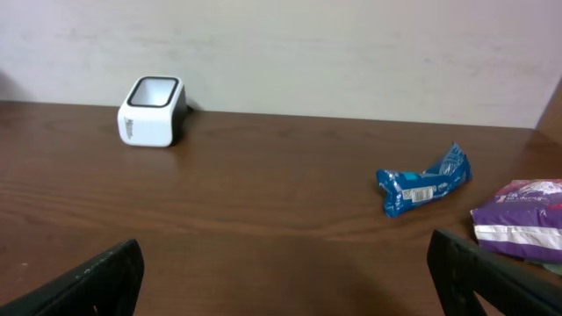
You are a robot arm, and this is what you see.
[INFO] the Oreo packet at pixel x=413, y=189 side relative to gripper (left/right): right
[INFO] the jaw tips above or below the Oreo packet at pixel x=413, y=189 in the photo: below
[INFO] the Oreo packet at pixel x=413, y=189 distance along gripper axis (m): 0.24
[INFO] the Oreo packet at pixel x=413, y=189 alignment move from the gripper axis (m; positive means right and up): (0.17, -0.12)
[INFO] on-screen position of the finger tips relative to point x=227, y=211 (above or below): below
